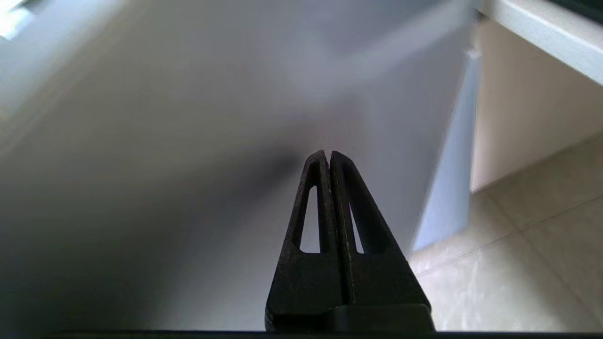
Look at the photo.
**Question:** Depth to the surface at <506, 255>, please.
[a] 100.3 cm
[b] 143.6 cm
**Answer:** [a] 100.3 cm

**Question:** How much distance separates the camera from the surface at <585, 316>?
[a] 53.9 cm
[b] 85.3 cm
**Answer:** [b] 85.3 cm

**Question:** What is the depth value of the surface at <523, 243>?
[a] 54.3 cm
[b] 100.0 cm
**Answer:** [b] 100.0 cm

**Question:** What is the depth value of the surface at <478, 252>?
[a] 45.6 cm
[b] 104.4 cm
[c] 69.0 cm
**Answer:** [b] 104.4 cm

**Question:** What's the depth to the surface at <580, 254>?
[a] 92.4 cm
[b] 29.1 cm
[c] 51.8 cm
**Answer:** [a] 92.4 cm

